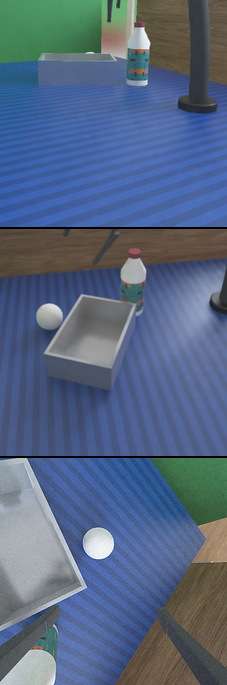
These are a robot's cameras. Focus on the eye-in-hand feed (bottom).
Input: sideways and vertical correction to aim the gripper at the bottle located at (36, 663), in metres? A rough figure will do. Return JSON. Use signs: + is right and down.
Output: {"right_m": -0.09, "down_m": 0.08}
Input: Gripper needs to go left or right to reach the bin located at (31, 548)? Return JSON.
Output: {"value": "left"}
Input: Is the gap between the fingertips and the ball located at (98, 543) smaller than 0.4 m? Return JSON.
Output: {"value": true}
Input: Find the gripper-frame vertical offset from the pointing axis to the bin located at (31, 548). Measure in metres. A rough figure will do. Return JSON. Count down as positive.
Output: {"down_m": -0.05}
